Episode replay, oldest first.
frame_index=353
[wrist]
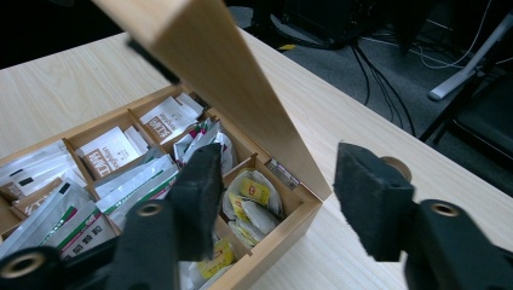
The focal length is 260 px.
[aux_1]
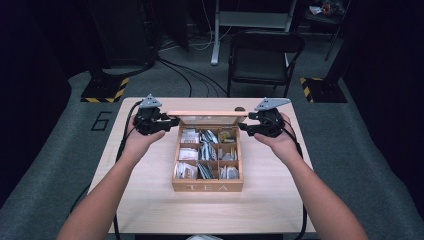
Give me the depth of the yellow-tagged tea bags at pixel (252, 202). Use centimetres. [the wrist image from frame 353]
26.3 cm
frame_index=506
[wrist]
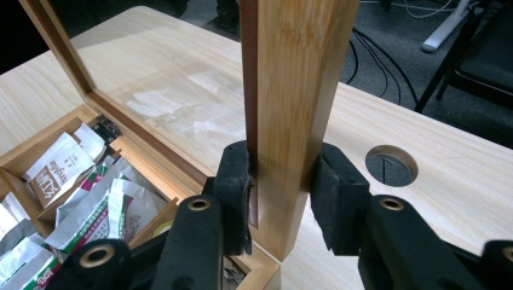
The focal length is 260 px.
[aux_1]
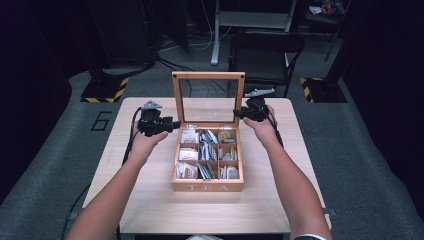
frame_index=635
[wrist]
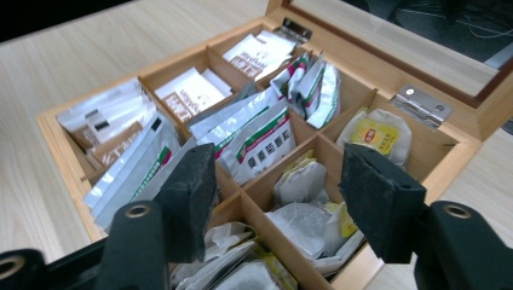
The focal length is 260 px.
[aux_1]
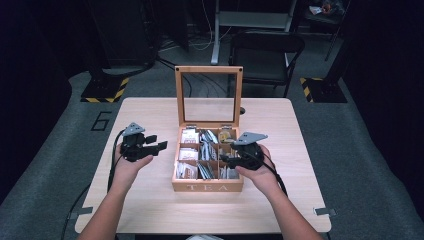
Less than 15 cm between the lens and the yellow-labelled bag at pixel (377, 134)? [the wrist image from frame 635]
no
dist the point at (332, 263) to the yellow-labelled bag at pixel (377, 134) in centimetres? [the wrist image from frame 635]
11.2 cm
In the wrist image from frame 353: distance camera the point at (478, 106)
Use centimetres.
79.9 cm
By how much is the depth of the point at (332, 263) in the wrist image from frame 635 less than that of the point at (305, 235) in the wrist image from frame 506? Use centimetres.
8.5 cm
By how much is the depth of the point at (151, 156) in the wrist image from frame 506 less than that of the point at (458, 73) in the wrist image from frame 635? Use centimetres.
14.4 cm
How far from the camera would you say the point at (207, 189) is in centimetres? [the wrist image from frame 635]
8.7 cm
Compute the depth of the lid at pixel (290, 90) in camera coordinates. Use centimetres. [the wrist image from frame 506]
6.7 cm
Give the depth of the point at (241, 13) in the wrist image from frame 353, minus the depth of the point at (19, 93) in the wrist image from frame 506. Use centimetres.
141.1 cm
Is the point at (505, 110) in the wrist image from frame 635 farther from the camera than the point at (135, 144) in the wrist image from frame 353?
no
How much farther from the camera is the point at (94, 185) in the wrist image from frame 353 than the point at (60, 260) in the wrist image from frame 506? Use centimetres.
7.3 cm
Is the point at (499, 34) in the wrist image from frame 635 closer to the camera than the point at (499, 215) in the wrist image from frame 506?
no
